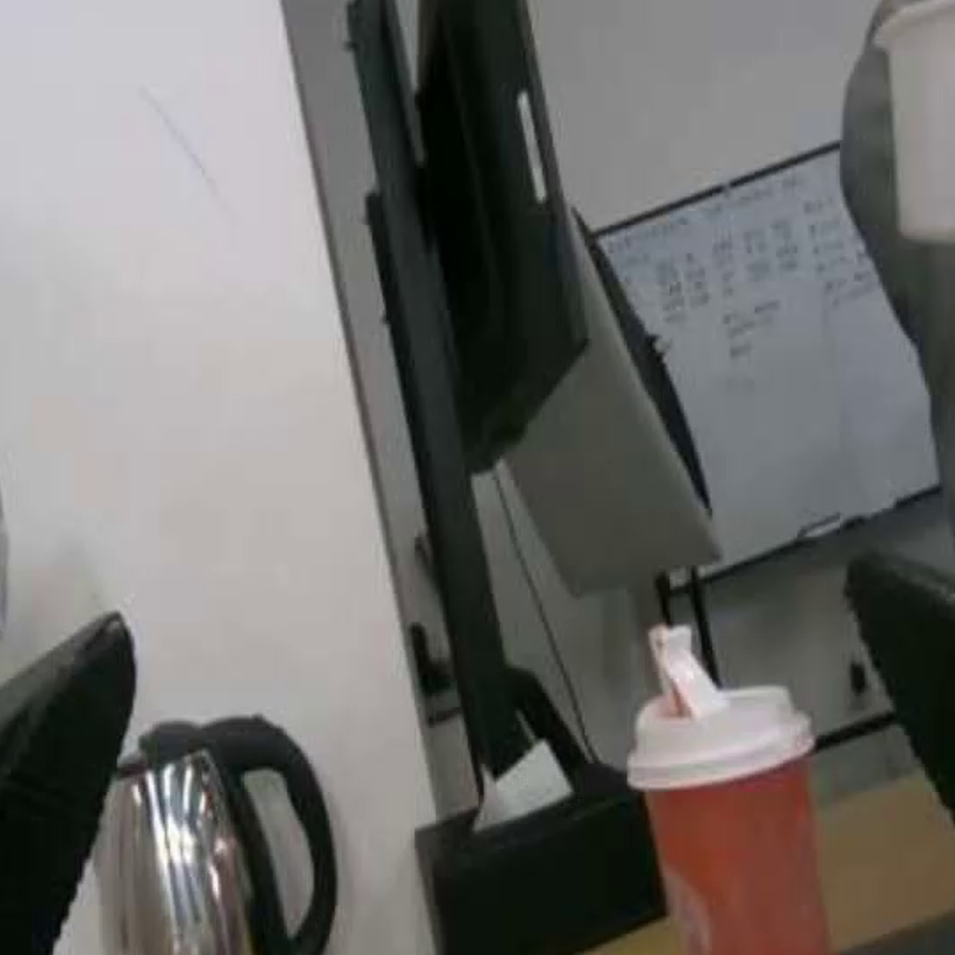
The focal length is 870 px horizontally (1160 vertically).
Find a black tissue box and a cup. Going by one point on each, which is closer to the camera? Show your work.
Black tissue box: at (541, 888), depth ≈ 75.0 cm
Cup: at (725, 773), depth ≈ 38.0 cm
Depths: 38.0 < 75.0
Closer to the camera: cup
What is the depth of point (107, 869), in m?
0.73
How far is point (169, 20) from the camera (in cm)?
87.6
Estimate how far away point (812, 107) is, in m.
3.00
